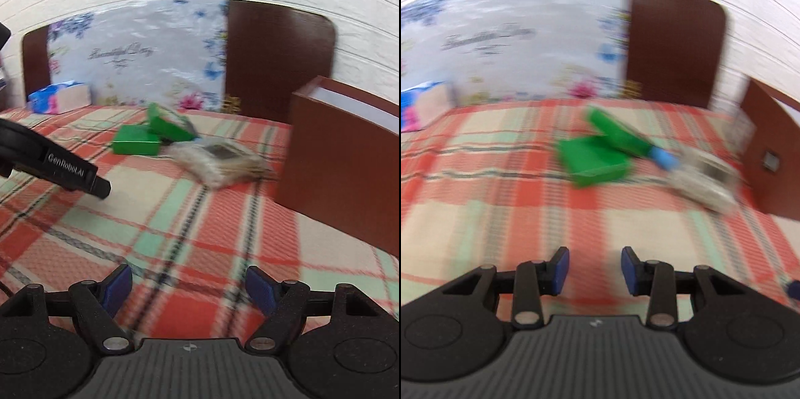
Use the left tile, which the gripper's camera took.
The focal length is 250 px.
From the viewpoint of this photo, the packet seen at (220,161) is 9.5 in away.
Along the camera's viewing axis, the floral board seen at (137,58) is 18.4 in out.
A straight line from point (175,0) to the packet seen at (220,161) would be 15.5 in long.
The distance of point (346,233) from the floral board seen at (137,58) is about 19.9 in.
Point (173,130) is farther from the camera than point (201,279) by 6.2 in.
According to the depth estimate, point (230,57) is 16.5 in from the camera.
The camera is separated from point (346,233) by 7.8 in.
